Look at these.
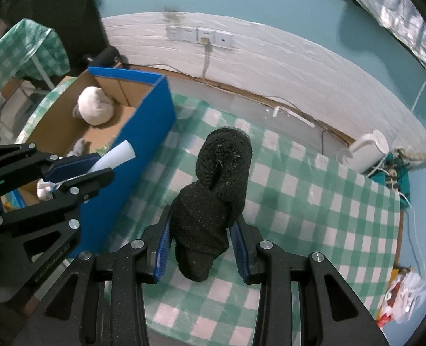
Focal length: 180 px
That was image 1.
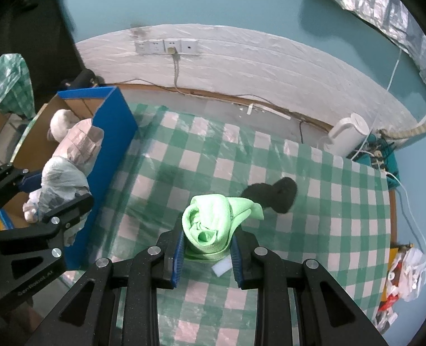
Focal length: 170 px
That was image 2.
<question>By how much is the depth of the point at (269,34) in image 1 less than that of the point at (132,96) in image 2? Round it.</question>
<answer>38 cm.</answer>
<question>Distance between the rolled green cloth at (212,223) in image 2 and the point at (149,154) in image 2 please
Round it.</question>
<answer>22 cm.</answer>
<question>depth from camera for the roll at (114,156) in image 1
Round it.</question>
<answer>14 cm.</answer>
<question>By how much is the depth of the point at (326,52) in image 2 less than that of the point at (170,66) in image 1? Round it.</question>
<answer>42 cm.</answer>
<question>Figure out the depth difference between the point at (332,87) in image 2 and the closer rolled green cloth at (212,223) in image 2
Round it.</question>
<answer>49 cm.</answer>
